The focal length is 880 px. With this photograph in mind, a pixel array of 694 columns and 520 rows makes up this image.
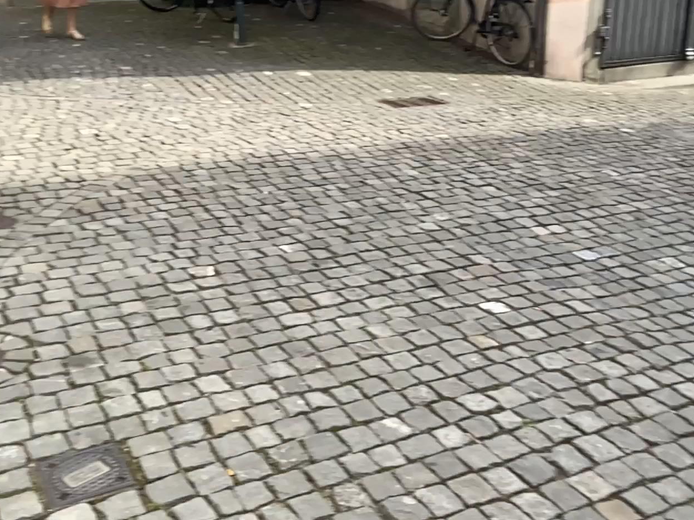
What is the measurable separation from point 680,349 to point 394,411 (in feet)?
3.80

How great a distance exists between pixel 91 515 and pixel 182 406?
515 mm

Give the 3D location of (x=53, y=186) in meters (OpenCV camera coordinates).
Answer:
(-1.52, -0.38, 4.60)

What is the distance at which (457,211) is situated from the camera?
14.7ft

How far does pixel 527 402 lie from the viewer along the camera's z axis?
107 inches

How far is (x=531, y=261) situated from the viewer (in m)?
3.88

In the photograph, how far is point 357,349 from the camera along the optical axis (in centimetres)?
301

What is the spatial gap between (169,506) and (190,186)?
2.70 metres

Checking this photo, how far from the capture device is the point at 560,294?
11.6 ft

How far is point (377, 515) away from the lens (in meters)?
2.17

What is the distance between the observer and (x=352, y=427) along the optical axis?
2539 millimetres

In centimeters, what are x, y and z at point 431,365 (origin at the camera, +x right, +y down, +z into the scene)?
(28, 35, 292)

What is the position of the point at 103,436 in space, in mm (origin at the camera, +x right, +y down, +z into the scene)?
(-673, 486, 2470)

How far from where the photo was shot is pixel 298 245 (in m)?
3.95

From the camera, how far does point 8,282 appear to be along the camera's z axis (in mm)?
3450
